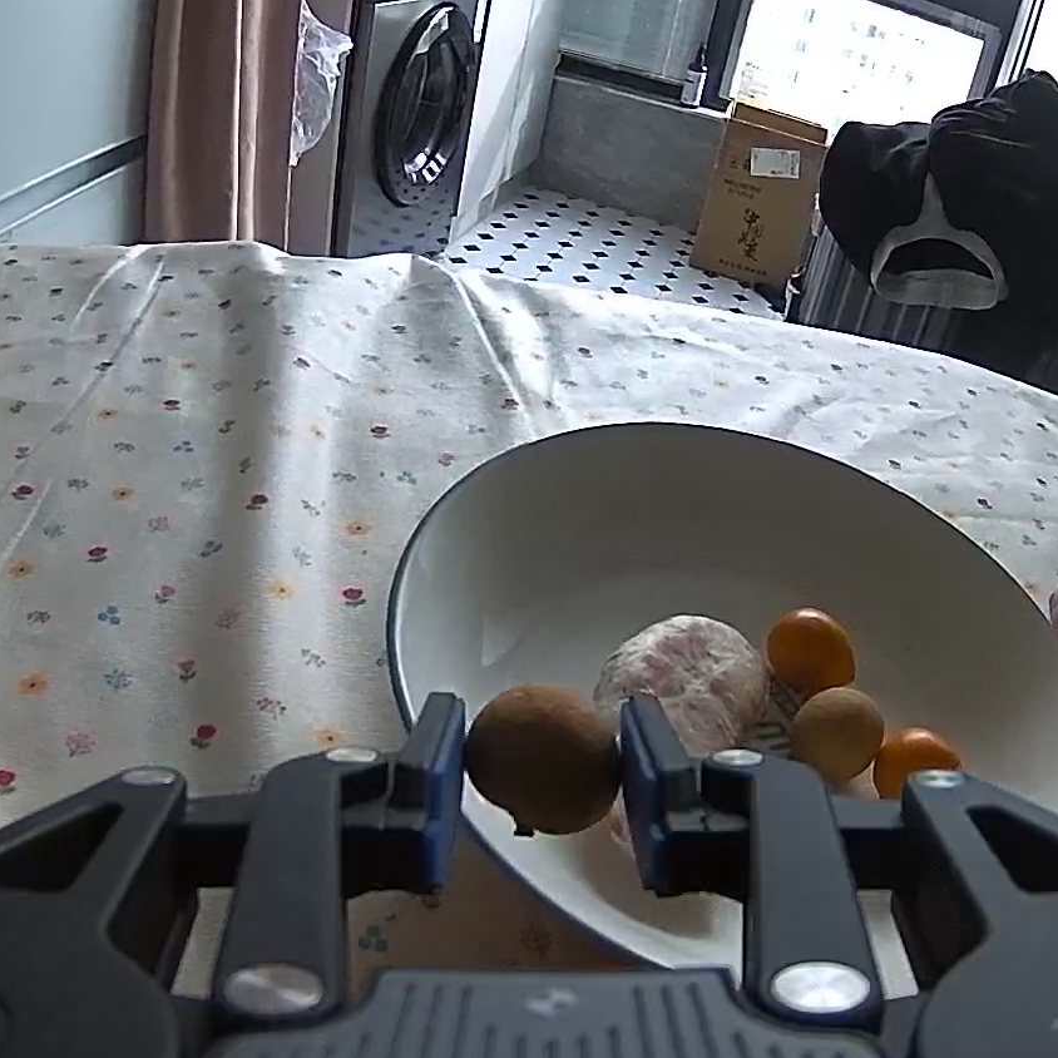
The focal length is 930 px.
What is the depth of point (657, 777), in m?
0.11
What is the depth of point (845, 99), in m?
2.58
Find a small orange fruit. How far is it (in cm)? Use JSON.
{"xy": [806, 644], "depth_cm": 26.7}
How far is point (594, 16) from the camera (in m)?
2.64
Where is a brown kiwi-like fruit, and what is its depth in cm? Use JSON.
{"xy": [542, 752], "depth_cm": 12.8}
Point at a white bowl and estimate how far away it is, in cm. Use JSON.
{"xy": [569, 543], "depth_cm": 29.1}
